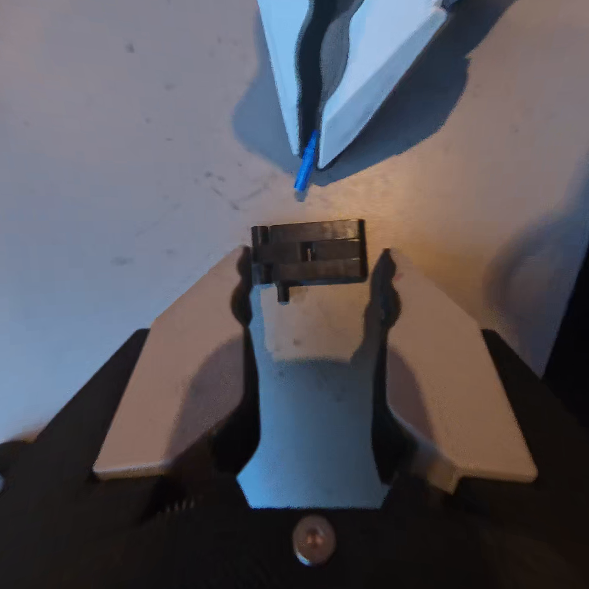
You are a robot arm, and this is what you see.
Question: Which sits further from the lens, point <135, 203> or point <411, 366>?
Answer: Point <135, 203>

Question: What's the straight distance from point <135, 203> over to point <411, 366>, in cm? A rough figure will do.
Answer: 14 cm

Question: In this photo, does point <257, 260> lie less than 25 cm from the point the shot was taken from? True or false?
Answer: True

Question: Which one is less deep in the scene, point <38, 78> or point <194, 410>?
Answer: Point <194, 410>

